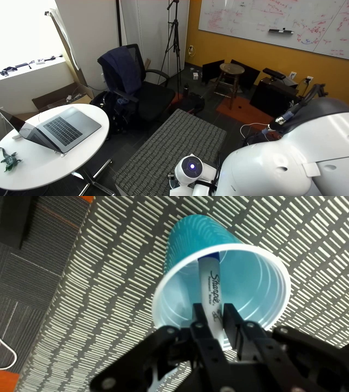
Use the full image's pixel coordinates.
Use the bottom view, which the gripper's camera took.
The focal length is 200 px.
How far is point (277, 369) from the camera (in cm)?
8.1
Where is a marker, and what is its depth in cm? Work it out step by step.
Position in the image: (210, 280)
Edges: (201, 302), (221, 300)
Size in pixels = √((221 − 201)² + (302 − 300)²) = 20 px
Physical size ≈ 1.6 cm
Distance from the camera = focal length × physical size / size in pixels = 200 × 1.6 / 20 = 16.0 cm
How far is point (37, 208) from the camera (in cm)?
69.1
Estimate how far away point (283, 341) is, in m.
0.12
